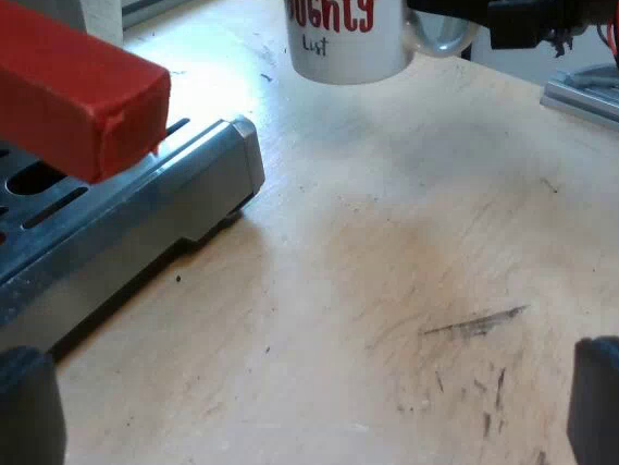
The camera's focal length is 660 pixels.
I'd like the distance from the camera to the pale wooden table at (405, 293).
36 centimetres
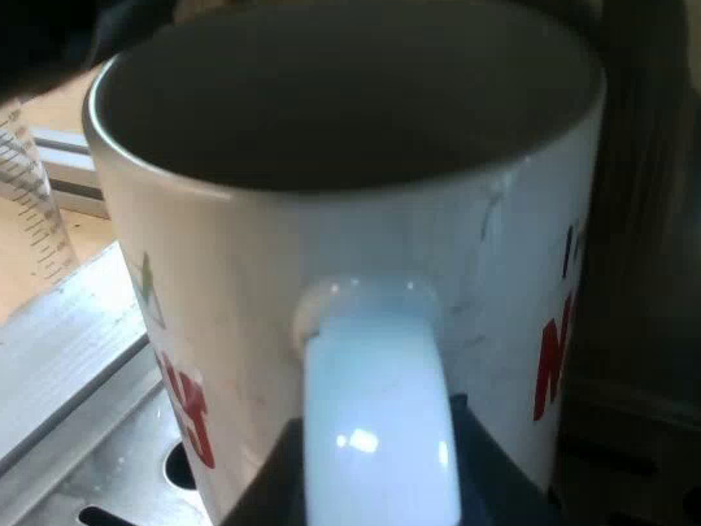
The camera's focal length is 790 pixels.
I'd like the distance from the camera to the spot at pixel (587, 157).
12 centimetres
